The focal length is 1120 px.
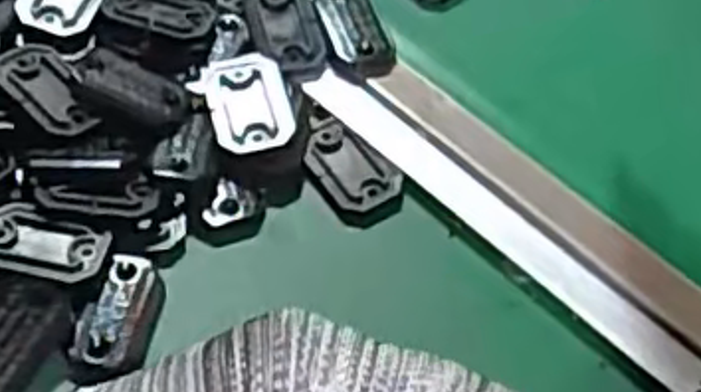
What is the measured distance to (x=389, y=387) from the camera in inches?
8.14

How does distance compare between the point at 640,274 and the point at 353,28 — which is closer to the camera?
the point at 640,274

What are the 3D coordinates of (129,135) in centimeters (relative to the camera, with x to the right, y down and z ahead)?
(-7.9, -2.2, 40.0)

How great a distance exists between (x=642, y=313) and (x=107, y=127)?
19.9 cm

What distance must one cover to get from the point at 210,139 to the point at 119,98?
0.036 m

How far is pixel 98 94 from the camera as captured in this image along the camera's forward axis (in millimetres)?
405

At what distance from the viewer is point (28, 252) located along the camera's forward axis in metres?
0.376

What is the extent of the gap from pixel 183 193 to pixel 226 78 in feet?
0.167

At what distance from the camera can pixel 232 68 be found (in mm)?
424

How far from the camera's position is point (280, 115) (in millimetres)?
414

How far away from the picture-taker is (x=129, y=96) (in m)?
0.406

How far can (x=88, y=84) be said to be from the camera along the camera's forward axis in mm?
406

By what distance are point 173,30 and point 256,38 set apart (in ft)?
0.107

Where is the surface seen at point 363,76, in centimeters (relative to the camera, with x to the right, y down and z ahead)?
(0.5, -4.7, 43.8)

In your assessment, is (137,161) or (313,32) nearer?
(137,161)

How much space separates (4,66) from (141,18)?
5.5 cm

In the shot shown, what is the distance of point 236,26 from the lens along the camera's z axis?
1.445ft

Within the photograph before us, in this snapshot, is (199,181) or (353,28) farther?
(353,28)

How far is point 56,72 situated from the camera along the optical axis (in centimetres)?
40.6

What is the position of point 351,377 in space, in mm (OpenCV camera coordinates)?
(0, 33, 206)

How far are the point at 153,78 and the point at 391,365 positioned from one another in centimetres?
23.1
